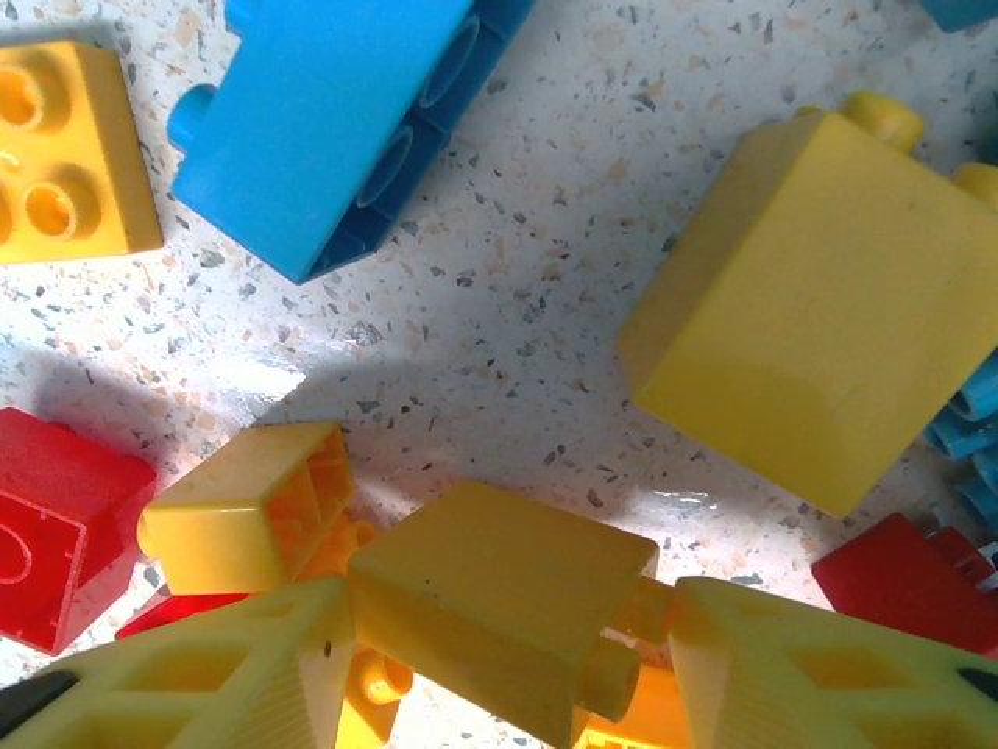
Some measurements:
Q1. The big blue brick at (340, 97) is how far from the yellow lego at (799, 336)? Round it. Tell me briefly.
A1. Straight-line distance, the yellow lego at (799, 336) to the big blue brick at (340, 97): 2 in.

